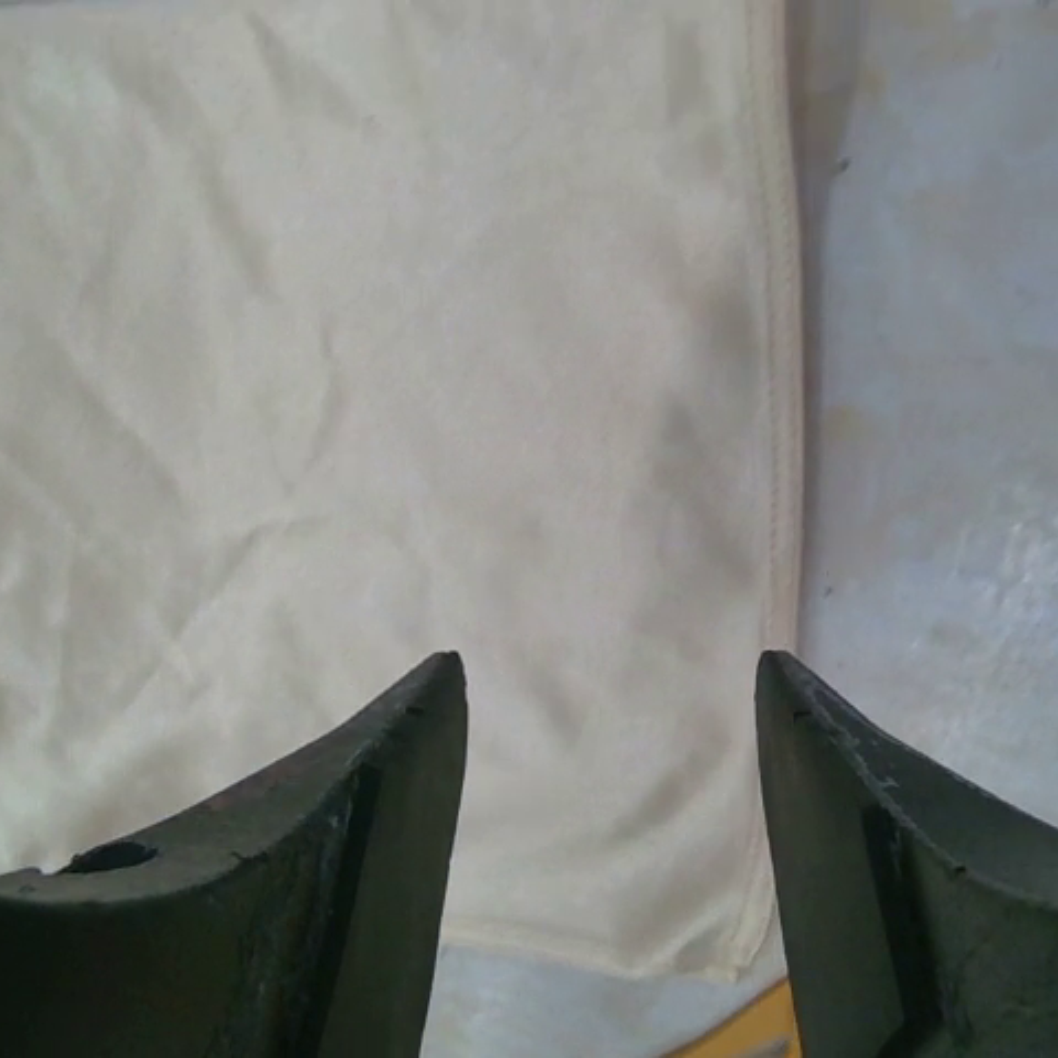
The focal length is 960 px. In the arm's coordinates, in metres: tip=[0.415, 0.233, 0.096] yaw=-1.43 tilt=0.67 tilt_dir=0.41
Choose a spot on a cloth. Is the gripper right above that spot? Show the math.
Cloth: pixel (247, 320)
Where the gripper would land: (684, 552)
Error right in the picture ≈ -0.106 m
Error up in the picture ≈ 0.052 m
Picture right, in the arm's axes = (cos(yaw), sin(yaw)) = (cos(-1.43), sin(-1.43)) = (0.140, -0.990)
Picture up, in the arm's axes = (-sin(yaw), cos(yaw)) = (0.990, 0.140)
Move = error right × picture right + error up × picture up = -0.106 × (0.140, -0.990) + 0.052 × (0.990, 0.140) = (0.037, 0.112) m
New position = tip + move = (0.415, 0.233) + (0.037, 0.112) = (0.452, 0.345) m
Distance to move = √(0.037² + 0.112²) = 0.118 m
Lined up (within 0.02 m)? 0.118 ≥ 0.02, so no
